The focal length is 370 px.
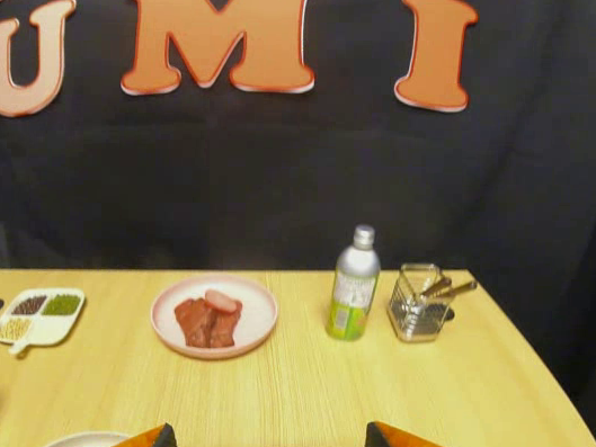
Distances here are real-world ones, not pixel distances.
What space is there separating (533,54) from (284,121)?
0.61 meters

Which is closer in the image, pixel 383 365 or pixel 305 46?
pixel 383 365

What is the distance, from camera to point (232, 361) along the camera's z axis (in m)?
0.49

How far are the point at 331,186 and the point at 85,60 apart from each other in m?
0.64

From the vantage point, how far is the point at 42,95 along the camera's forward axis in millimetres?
674

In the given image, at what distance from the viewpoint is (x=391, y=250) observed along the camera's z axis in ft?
2.71

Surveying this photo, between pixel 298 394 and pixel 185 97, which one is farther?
pixel 185 97

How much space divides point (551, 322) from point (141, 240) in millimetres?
1080

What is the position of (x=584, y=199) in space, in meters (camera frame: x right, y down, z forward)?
(0.675, -0.100, 0.683)

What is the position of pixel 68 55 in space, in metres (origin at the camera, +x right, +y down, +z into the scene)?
(-0.501, -0.470, 0.642)

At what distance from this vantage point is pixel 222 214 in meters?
0.80

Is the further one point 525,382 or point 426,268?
point 426,268

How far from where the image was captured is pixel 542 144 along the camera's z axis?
26.98 inches

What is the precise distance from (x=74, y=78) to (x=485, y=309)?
1.05 metres

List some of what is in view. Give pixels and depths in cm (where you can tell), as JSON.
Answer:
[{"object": "pink plate", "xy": [255, 328], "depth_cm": 56.8}, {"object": "wire basket", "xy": [419, 305]}, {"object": "bottle", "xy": [355, 285], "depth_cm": 51.5}, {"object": "small divided dish", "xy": [38, 316], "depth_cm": 51.6}, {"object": "wooden table", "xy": [500, 390], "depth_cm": 44.1}]

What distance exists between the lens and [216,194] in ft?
2.56

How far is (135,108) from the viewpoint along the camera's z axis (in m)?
0.70

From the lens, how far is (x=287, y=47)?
0.66 metres
